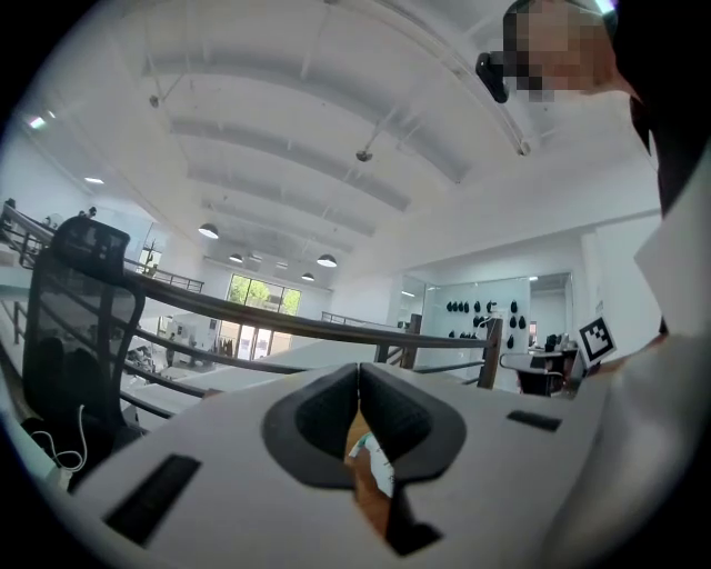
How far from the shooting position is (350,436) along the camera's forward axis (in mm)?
365

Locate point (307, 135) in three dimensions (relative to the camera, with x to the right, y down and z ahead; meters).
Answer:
(-0.857, -2.536, 2.283)

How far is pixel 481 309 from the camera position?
3.378 m

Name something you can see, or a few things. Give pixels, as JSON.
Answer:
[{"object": "pouch", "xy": [376, 461]}]

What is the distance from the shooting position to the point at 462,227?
7.459 feet

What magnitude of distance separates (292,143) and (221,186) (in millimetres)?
2369

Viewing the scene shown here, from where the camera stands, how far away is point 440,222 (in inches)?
106.85

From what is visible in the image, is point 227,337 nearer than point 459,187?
No

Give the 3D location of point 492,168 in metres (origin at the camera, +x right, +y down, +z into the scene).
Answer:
(2.120, -1.765, 1.875)

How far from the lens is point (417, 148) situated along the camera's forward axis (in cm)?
204.1

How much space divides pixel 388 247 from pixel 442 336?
280.7cm

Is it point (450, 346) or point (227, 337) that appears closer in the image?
point (450, 346)

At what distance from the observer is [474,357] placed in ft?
10.369

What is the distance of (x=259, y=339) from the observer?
21.432ft

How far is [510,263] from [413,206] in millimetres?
2343

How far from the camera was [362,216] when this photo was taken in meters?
4.381

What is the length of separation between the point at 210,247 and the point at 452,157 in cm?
799.2

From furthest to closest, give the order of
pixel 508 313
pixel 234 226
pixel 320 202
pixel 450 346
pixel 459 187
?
pixel 234 226
pixel 320 202
pixel 508 313
pixel 459 187
pixel 450 346
